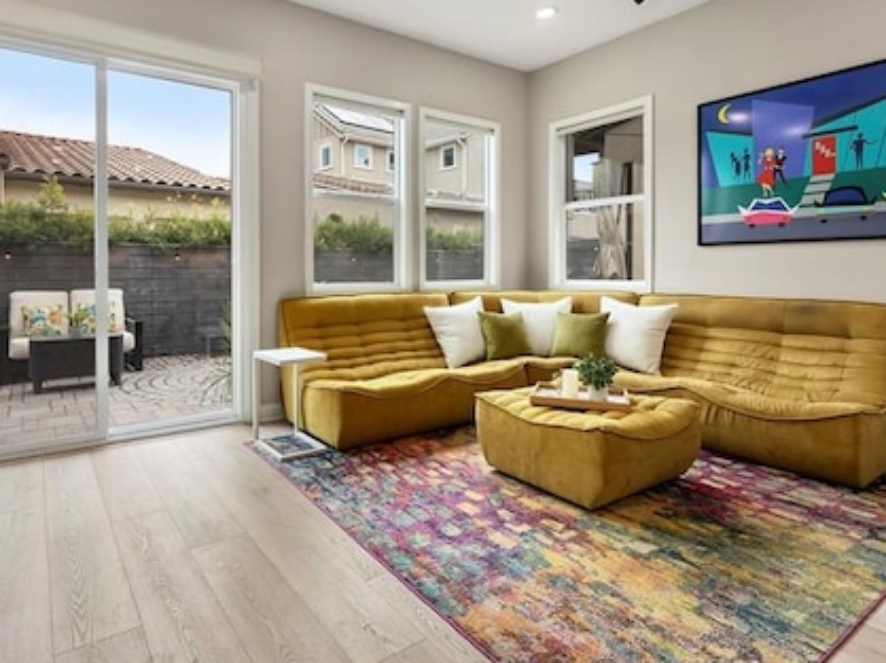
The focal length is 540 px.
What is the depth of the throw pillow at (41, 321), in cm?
322.9
